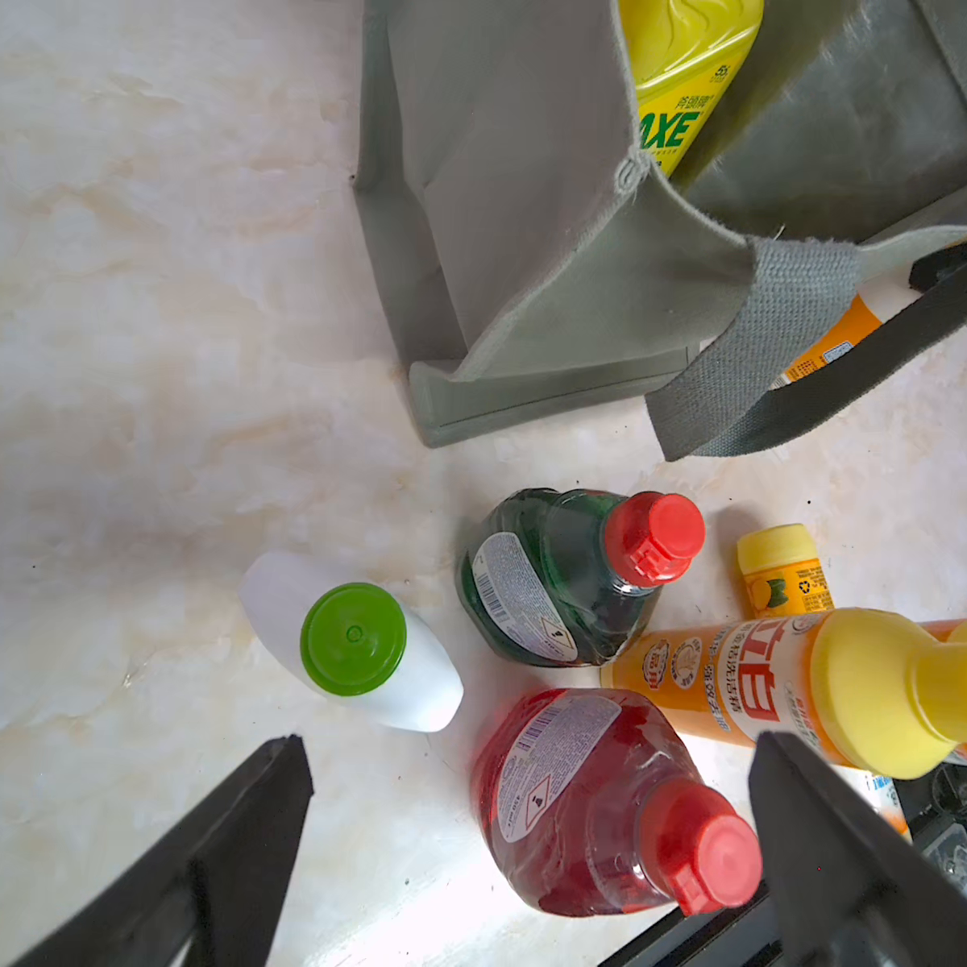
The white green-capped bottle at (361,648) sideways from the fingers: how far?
44 mm left
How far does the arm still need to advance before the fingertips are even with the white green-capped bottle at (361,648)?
45 mm
